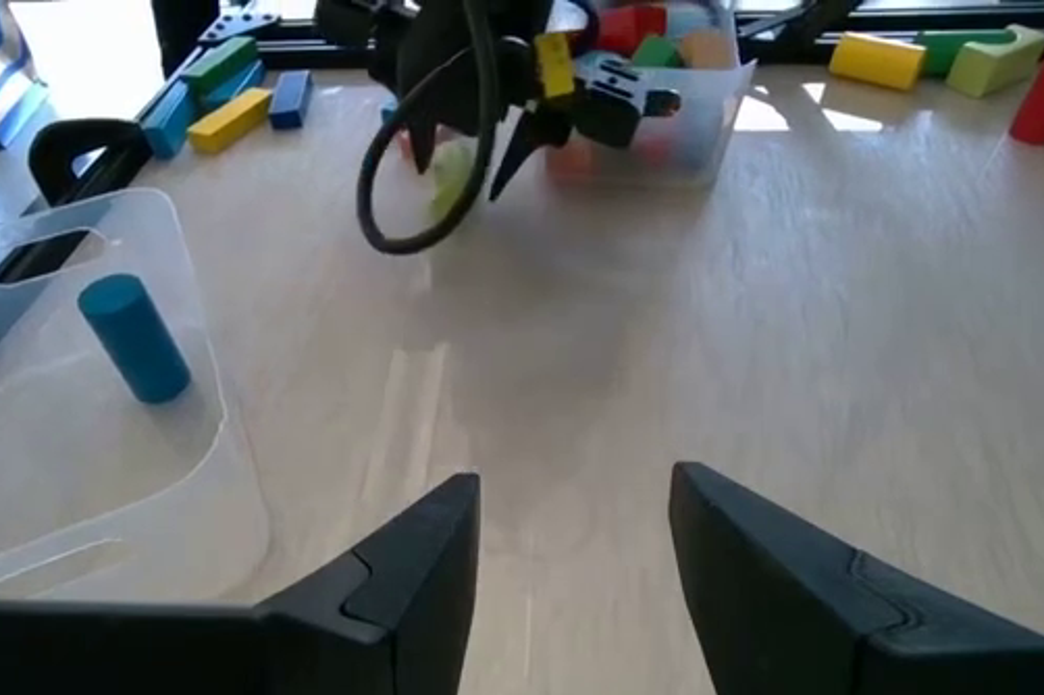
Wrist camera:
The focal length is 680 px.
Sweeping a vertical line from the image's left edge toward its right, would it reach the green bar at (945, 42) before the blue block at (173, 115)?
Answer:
No
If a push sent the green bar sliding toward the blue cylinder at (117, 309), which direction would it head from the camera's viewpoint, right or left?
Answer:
Left
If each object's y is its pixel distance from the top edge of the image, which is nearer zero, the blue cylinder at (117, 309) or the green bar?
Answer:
The green bar
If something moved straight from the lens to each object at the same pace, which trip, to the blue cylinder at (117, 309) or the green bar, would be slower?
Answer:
The green bar
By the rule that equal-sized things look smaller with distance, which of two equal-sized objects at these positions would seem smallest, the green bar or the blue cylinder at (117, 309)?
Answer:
The green bar
